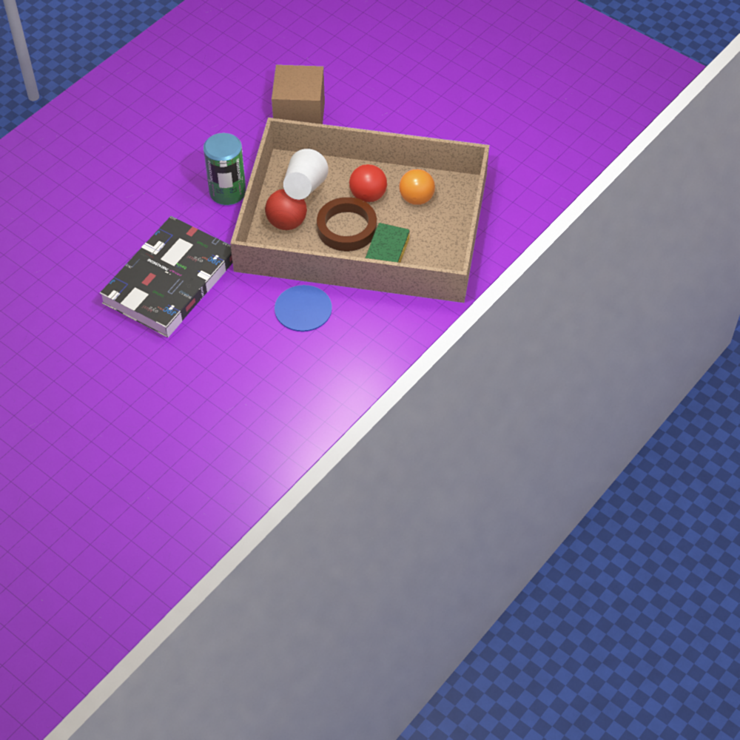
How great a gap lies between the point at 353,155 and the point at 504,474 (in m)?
0.666

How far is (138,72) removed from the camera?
9.329ft

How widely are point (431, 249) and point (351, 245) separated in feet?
0.458

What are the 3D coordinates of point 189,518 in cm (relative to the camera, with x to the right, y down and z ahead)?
(-27.7, 22.7, 227.5)

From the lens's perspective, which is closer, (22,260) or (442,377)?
(442,377)

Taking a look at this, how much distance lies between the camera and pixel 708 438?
126.62 inches

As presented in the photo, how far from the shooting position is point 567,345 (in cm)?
233.5

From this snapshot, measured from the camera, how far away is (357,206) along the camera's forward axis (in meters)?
2.612

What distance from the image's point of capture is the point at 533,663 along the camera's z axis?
114.68 inches

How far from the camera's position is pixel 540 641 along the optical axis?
2.939 m

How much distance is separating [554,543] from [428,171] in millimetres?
829

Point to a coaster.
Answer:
(303,308)

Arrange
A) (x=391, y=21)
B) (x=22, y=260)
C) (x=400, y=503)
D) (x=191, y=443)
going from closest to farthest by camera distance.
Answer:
(x=400, y=503)
(x=191, y=443)
(x=22, y=260)
(x=391, y=21)

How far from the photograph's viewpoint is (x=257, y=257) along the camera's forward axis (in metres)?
2.515

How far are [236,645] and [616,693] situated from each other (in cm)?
122.7

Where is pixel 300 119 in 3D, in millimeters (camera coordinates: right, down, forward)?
(-126, -457, 2710)

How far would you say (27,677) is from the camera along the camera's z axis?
2.124 m

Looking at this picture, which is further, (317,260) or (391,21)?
(391,21)
